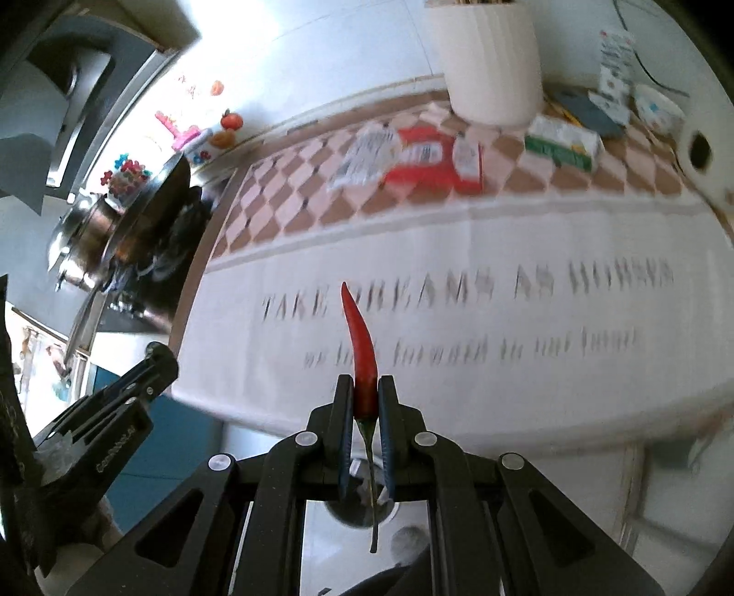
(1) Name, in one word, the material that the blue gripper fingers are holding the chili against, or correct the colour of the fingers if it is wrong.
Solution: Black
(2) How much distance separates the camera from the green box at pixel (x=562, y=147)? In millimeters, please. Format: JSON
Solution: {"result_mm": 240}
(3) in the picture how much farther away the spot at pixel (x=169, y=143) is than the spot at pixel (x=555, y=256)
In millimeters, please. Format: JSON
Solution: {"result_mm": 287}
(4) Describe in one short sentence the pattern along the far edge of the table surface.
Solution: It has a diamond checked pattern in brown and pale pink.
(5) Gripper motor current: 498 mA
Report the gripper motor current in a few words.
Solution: 498 mA
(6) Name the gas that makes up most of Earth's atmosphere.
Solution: Nitrogen
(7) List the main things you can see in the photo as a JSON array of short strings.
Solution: ["chili pepper", "black gripper", "table with printed lettering", "red packet", "green and white box", "white cylindrical container", "pots and pans"]
